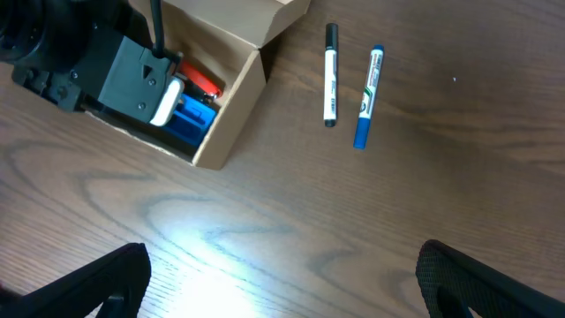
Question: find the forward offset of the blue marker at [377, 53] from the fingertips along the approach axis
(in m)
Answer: 0.323 metres

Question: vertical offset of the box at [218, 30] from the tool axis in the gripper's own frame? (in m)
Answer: up 0.068 metres

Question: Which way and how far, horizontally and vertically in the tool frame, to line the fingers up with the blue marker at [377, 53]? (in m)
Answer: right 0.125 metres, then up 0.040 metres

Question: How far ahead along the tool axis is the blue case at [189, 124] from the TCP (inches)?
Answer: 10.8 inches

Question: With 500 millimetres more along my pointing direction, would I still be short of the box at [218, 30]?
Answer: no

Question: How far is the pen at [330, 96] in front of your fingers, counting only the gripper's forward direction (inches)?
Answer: 11.6 inches

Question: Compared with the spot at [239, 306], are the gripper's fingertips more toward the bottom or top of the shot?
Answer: top

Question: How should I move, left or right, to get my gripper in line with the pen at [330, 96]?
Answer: right

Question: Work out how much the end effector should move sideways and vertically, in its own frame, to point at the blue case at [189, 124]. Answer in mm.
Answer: left 117 millimetres, then down 41 millimetres

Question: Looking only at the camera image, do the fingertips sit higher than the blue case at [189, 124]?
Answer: no

